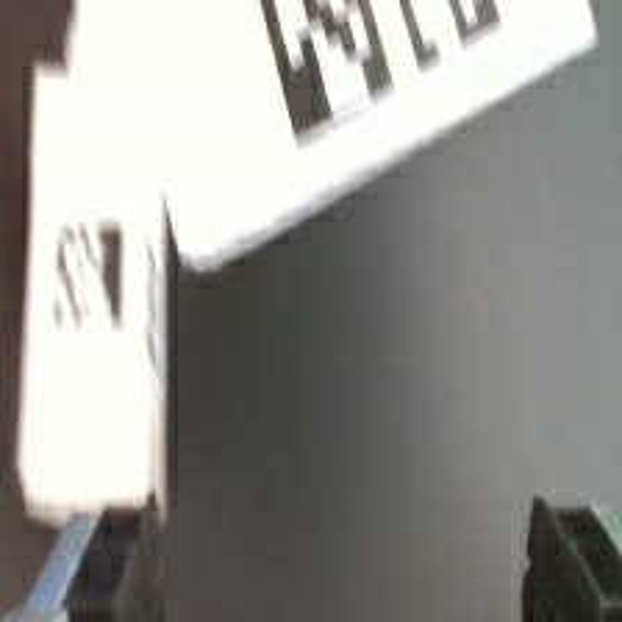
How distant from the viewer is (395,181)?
7.09 inches

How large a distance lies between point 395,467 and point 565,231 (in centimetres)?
9.9

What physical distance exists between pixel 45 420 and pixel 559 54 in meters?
0.229

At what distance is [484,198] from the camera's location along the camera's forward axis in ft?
0.610

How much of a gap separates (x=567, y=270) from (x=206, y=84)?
0.156m

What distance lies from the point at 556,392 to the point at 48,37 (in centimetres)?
21.1

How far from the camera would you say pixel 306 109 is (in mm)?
178

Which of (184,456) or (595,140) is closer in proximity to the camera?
(184,456)

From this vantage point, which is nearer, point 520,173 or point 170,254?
point 170,254

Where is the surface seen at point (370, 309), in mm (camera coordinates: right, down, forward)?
(21, 1, 170)

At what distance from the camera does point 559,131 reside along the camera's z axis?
199mm

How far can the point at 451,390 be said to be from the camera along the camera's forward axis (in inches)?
6.69

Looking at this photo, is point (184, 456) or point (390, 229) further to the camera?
point (390, 229)

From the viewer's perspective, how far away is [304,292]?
0.166 metres

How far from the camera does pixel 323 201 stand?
173 mm

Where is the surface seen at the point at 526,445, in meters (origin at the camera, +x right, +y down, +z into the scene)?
(0.082, 0.031, 0.171)

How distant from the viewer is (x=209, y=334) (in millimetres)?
157
